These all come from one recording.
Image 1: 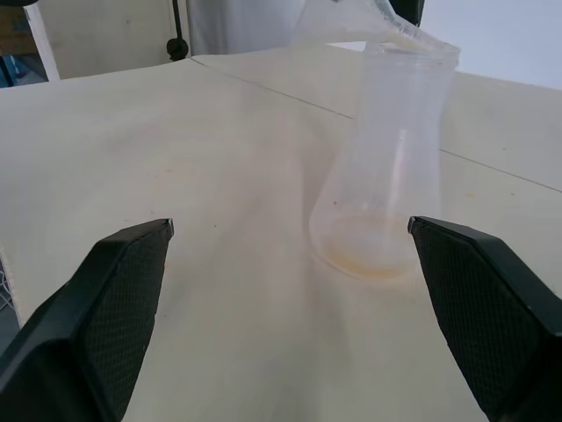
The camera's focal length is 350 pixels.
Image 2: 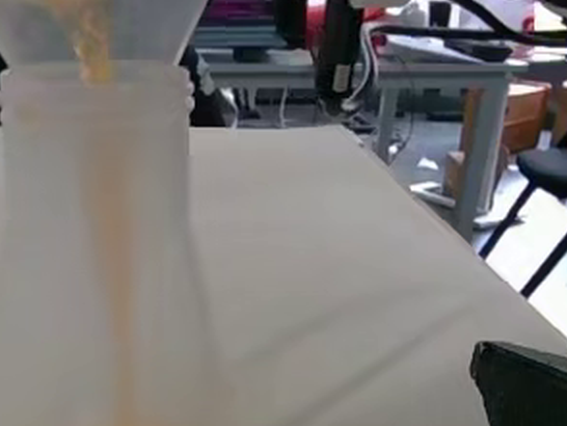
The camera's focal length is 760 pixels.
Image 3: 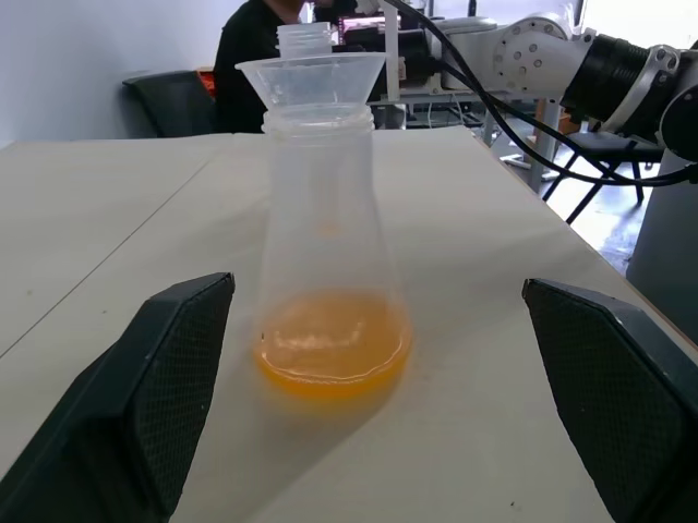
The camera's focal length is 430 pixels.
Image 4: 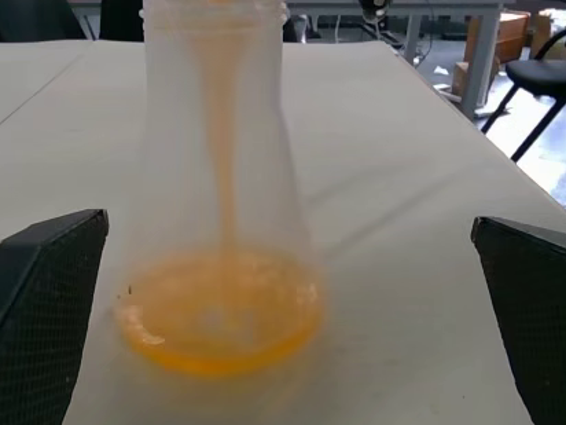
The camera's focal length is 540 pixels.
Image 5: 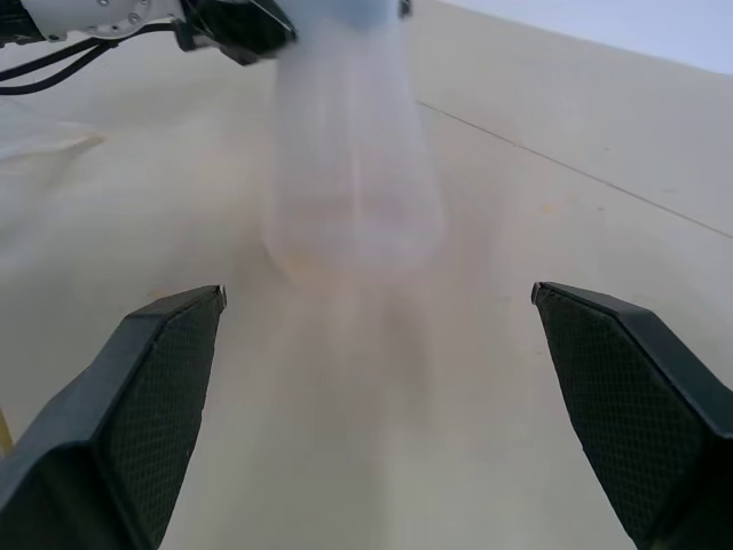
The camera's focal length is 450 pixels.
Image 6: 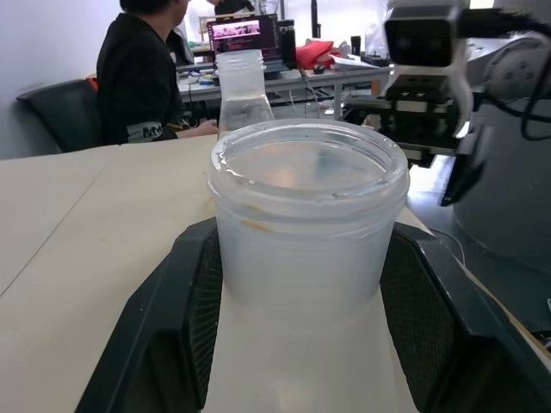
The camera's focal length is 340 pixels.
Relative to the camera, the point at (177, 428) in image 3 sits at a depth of 6.9 centimeters.
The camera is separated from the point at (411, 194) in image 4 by 35.3 centimeters.
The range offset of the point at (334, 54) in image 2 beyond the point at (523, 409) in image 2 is 11.4 centimeters.
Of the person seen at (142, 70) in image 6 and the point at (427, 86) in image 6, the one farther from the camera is the person seen at (142, 70) in image 6.
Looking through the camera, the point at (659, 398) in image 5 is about 6.2 centimeters away.
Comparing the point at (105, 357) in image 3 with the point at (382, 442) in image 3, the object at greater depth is the point at (382, 442) in image 3.
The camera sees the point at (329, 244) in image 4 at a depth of 29.1 centimeters.
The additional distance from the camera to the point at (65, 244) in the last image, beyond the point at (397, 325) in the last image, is 27.1 centimeters.
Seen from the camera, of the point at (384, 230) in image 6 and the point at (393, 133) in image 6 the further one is the point at (393, 133) in image 6.
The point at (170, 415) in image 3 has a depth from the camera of 6.7 centimeters.
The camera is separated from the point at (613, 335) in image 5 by 7.1 centimeters.
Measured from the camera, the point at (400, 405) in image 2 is 29.8 centimeters away.
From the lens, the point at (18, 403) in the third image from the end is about 6.3 centimeters away.
